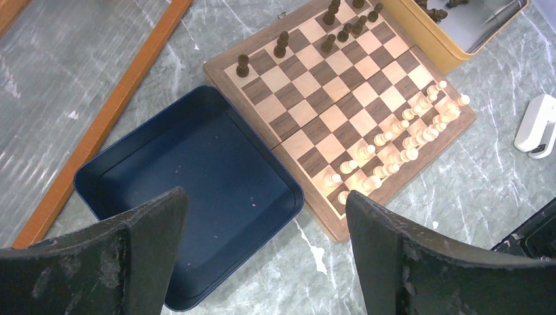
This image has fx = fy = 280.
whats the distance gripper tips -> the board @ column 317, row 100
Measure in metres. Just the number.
0.259
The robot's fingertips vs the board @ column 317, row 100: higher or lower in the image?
lower
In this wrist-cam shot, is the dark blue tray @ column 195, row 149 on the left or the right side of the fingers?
left
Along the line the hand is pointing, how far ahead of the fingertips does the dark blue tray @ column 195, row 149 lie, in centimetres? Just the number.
15.9
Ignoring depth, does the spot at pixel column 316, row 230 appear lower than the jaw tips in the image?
yes
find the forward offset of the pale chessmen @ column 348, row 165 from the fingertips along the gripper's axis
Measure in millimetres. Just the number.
142
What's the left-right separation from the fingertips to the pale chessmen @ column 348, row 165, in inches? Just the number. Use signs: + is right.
3.8
